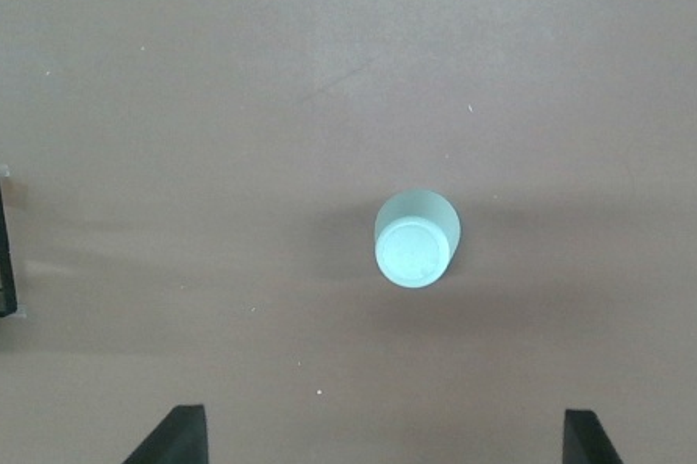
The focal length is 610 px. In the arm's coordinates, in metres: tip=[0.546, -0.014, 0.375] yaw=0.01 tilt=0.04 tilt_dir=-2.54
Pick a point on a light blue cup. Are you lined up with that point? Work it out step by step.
Light blue cup: at (416, 221)
Going straight down, the gripper lands at: (426, 230)
Error right in the image ≈ -0.008 m
Error up in the image ≈ 0.007 m
Image right, in the arm's axes = (cos(yaw), sin(yaw)) = (cos(0.01), sin(0.01)) = (1.000, 0.010)
Image up, in the arm's axes = (-sin(yaw), cos(yaw)) = (-0.010, 1.000)
Move = error right × image right + error up × image up = -0.008 × (1.000, 0.010) + 0.007 × (-0.010, 1.000) = (-0.008, 0.007) m
Goal = tip + move = (0.546, -0.014) + (-0.008, 0.007) = (0.538, -0.007) m
Distance to move = √((-0.008)² + 0.007²) = 0.011 m
Lined up (within 0.02 m)? 0.011 < 0.02, so yes
